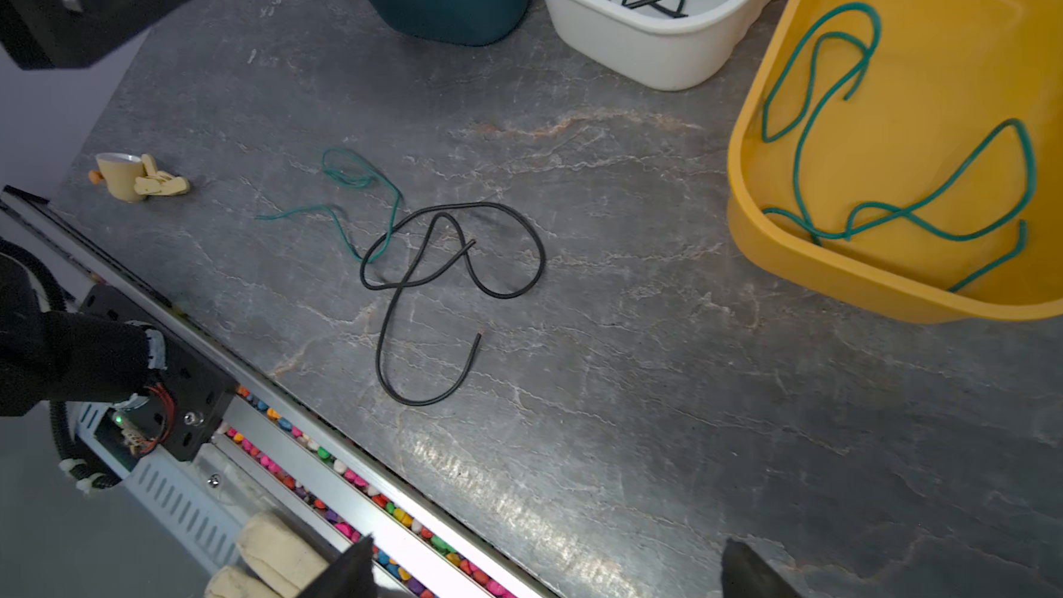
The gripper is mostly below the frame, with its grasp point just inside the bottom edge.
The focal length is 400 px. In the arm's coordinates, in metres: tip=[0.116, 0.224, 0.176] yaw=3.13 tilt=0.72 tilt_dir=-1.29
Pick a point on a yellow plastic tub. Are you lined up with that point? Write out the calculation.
Yellow plastic tub: pixel (980, 58)
Spot straight below the gripper: (607, 480)
Offset right in the picture ≈ 0.235 m
Offset up in the picture ≈ 0.233 m
Picture right, in the arm's axes = (cos(yaw), sin(yaw)) = (cos(3.13), sin(3.13)) = (-1.000, 0.012)
Picture up, in the arm's axes = (-sin(yaw), cos(yaw)) = (-0.012, -1.000)
Move = offset right × picture right + offset up × picture up = 0.235 × (-1.000, 0.012) + 0.233 × (-0.012, -1.000) = (-0.238, -0.230) m
New position = tip + move = (0.116, 0.224) + (-0.238, -0.230) = (-0.122, -0.006) m
Length of the move = √((-0.238)² + (-0.230)²) = 0.331 m
Lined up (within 0.02 m)? 0.331 ≥ 0.02, so no
